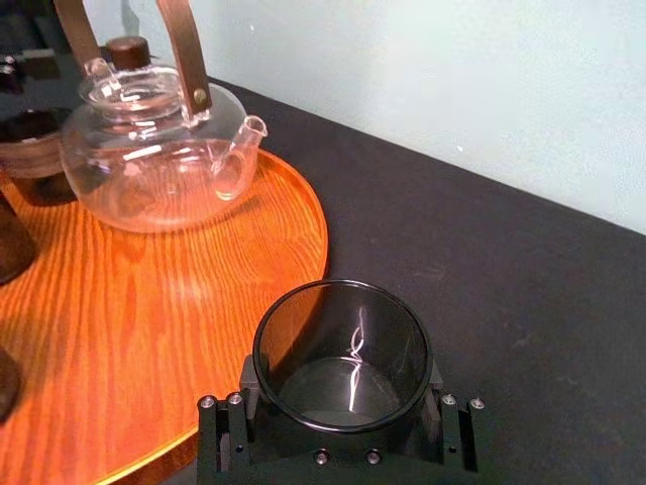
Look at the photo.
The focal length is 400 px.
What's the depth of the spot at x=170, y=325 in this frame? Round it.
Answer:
0.24 meters
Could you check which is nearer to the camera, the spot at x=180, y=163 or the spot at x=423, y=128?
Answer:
the spot at x=180, y=163
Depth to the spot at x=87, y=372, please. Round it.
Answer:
0.22 meters
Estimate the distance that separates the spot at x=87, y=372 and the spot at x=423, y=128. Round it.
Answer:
0.35 meters
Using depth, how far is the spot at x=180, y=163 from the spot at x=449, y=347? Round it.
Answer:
0.21 meters
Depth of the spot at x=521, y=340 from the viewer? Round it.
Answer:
0.23 meters
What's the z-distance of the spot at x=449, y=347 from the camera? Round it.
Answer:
0.23 meters
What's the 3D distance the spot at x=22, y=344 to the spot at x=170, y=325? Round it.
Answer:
0.09 meters
